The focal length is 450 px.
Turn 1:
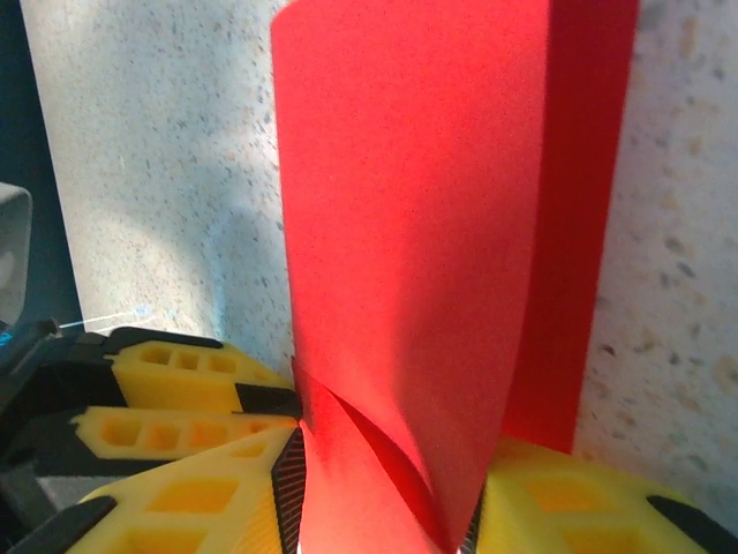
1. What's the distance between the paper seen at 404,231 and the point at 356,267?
They're about 0.022 m apart.
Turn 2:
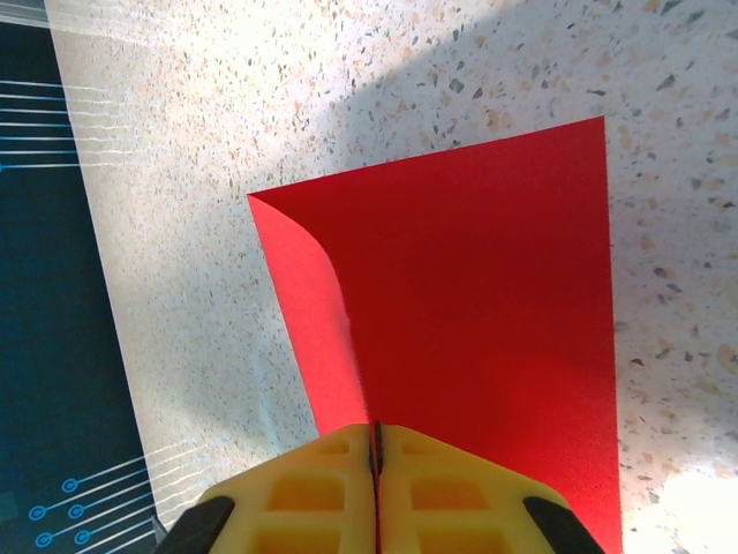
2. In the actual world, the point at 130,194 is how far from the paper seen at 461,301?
That's roughly 0.396 m.
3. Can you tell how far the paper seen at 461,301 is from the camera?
It's about 0.111 m away.
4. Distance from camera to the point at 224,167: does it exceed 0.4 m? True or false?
False
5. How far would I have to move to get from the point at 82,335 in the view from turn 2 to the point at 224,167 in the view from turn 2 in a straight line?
Estimated: 0.498 m.
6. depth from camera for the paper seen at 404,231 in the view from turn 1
It's about 0.097 m away.
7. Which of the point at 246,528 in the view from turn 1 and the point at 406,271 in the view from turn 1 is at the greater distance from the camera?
The point at 406,271 in the view from turn 1 lies farther out.
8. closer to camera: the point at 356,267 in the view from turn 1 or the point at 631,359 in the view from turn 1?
The point at 631,359 in the view from turn 1 is closer.
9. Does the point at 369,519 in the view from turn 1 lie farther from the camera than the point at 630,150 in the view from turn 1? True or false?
True
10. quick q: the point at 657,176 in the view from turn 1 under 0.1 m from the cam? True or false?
True
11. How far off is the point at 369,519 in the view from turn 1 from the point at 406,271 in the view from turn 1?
I'd say 0.077 m.
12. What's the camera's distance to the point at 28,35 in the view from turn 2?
That's 0.584 m.
